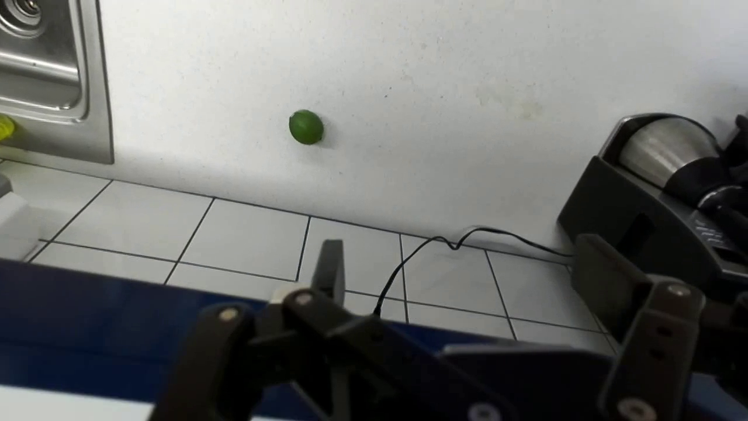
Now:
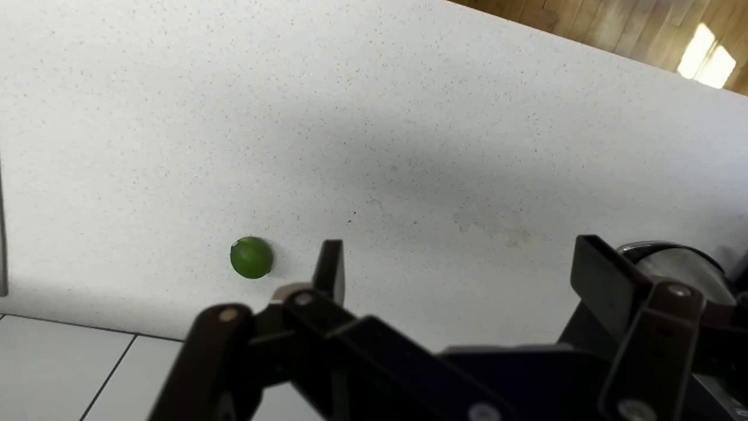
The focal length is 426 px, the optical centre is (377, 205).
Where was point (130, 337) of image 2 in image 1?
[209, 200]
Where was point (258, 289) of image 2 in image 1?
[311, 157]
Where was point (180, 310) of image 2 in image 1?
[248, 177]
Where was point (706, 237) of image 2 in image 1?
[702, 109]
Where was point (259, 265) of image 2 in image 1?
[313, 132]
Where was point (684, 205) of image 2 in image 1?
[683, 78]
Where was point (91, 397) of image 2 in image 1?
[189, 235]
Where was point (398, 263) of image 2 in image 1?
[427, 134]
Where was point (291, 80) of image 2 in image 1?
out of view
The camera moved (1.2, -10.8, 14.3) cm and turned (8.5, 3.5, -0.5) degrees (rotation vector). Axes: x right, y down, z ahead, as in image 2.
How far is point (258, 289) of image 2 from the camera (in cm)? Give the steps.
Match in image 1: (311, 157)
Lens distortion: small
Without the rotation = (311, 157) rotated by (-8.5, -3.5, 0.5) degrees = (285, 220)
Shift in y = 220 − 289 = -69 px
Pixels from centre = 220 − 205 = 15 px
Depth = (focal length × move down − pixels from centre × move ahead) ÷ shift = (426 × (-10.8) − 15 × 14.3) ÷ (-69) = (-4600.8 − 214.5) ÷ (-69) = -4815.3 ÷ (-69) = 69.8 cm
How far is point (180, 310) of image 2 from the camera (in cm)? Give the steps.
Match in image 1: (248, 177)
Lens distortion: small
Without the rotation = (248, 177) rotated by (-8.5, -3.5, 0.5) degrees = (219, 239)
Shift in y = 239 − 310 = -71 px
Pixels from centre = 239 − 205 = 34 px
Depth = (focal length × move down − pixels from centre × move ahead) ÷ shift = (426 × (-10.8) − 34 × 14.3) ÷ (-71) = (-4600.8 − 486.2) ÷ (-71) = -5087 ÷ (-71) = 71.6 cm
